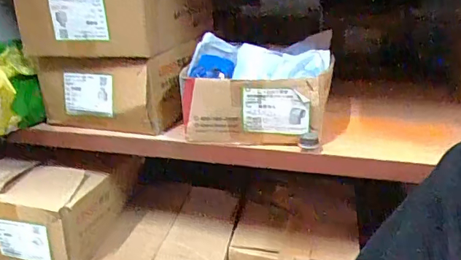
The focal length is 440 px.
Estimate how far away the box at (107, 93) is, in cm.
74.5
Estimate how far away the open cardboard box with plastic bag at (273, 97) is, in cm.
66.9
